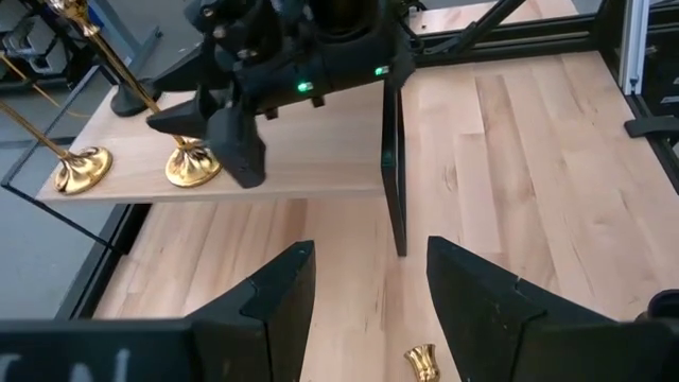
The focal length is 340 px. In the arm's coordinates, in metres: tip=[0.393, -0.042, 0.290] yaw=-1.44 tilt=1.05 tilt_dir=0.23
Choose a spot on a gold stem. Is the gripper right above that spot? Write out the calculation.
Gold stem: at (44, 138)
Going straight down, the gripper lands: below the image
Gap right in the image ≈ -0.339 m
Gap up in the image ≈ 0.214 m
Image right, in the arm's axes = (cos(yaw), sin(yaw)) = (cos(-1.44), sin(-1.44)) = (0.130, -0.991)
Image up, in the arm's axes = (-sin(yaw), cos(yaw)) = (0.991, 0.130)
Move = gap right × image right + gap up × image up = -0.339 × (0.130, -0.991) + 0.214 × (0.991, 0.130) = (0.168, 0.364) m
Goal = tip + move = (0.393, -0.042) + (0.168, 0.364) = (0.561, 0.322) m
Length of the move = √(0.168² + 0.364²) = 0.401 m
Lined up (within 0.02 m)? 0.401 ≥ 0.02, so no
